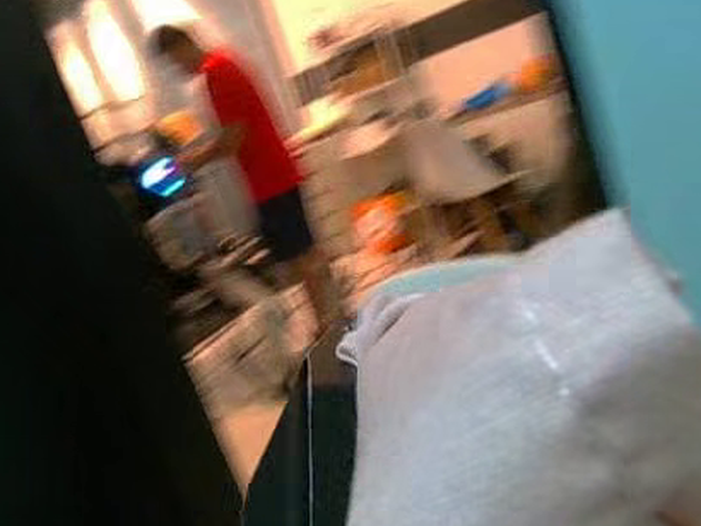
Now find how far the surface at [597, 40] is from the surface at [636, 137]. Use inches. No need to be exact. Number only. 3
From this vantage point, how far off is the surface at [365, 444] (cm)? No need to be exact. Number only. 7
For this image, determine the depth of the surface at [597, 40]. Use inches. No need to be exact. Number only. 19
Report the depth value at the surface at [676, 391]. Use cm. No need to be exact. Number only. 6
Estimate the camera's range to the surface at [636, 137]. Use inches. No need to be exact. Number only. 19
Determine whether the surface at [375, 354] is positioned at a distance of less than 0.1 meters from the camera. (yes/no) yes
